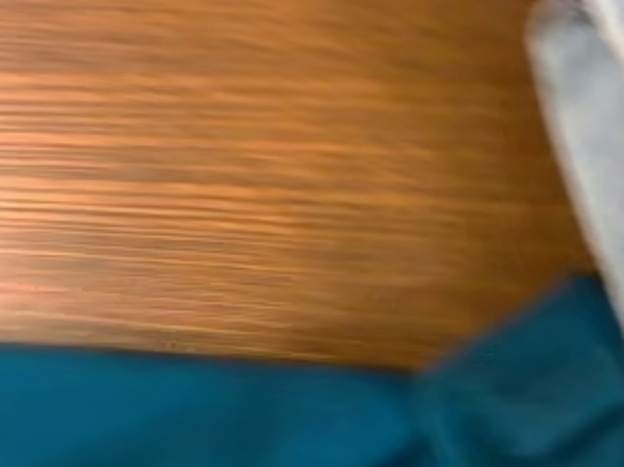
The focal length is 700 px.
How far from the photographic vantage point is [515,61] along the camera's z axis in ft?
0.56

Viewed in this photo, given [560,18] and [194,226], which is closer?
[560,18]

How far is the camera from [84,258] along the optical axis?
16.5cm

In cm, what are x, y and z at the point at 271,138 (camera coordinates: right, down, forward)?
(-1.0, -2.3, 16.9)

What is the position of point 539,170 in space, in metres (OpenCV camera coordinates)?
(0.052, -0.014, 0.169)

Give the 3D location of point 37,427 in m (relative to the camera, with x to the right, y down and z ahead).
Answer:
(-0.067, 0.047, 0.161)

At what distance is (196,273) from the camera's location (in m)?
0.17

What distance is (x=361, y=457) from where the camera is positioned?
6.38 inches

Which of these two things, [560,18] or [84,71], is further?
[84,71]

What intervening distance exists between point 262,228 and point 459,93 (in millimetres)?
56

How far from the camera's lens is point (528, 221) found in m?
0.17

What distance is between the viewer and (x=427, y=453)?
6.38 inches

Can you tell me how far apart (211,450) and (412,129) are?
9.0 cm

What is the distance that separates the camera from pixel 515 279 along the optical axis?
0.547 ft

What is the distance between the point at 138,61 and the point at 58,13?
0.081 feet

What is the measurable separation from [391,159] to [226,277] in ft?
0.16

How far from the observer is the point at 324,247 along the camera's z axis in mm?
167

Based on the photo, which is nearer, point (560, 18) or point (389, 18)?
point (560, 18)

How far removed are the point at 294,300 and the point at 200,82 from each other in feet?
0.19

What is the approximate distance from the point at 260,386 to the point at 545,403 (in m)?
0.06

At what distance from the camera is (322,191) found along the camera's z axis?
6.61 inches
